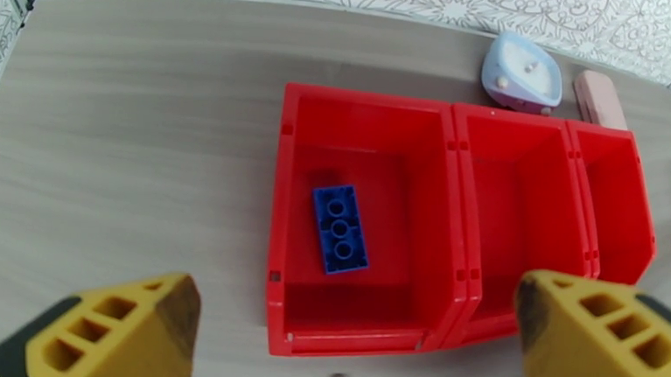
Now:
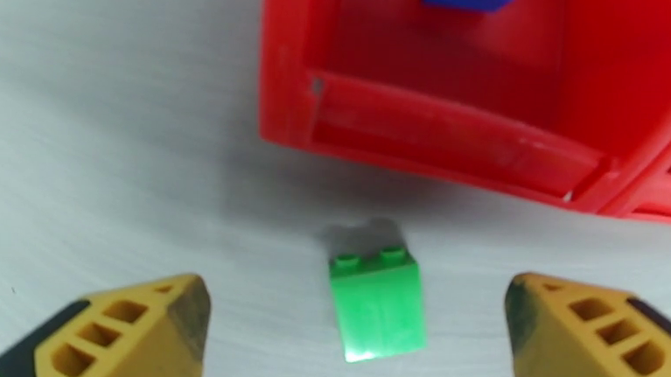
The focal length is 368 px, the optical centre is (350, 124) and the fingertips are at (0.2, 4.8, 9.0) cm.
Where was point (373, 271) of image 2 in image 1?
out of view
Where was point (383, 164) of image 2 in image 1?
[324, 355]
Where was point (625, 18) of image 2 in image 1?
[431, 259]
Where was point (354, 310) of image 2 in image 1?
out of view
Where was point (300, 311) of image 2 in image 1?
out of view
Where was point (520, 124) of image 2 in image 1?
[377, 331]
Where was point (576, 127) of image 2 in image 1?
[420, 312]
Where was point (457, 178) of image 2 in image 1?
[362, 354]
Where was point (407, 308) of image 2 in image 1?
out of view
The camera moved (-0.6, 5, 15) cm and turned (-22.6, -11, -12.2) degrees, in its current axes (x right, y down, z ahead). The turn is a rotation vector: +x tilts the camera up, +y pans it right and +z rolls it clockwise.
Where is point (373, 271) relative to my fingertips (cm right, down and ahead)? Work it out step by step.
Match in image 1: out of view, so can't triangulate
Depth ≈ 11.7 cm
Right of the camera ≈ 0.8 cm
Down from the camera ≈ 5.0 cm
Offset = (right, down, depth) − fingertips = (0.8, 5.0, 11.7) − (0.2, 4.8, 9.0) = (0.6, 0.2, 2.7) cm
Between the fingers? no
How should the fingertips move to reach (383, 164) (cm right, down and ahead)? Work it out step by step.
Match in image 1: (324, 355)
Lens distortion: too large to triangulate
Depth ≈ 10.4 cm
Right of the camera = (x − centre x) × depth ÷ focal length = (383 − 350) × 10.4 ÷ 368 = 0.9 cm
Down from the camera = (y − centre y) × depth ÷ focal length = (164 − 124) × 10.4 ÷ 368 = 1.1 cm
Offset = (right, down, depth) − fingertips = (0.9, 1.1, 10.4) − (0.2, 4.8, 9.0) = (0.7, -3.7, 1.4) cm
Between the fingers? no
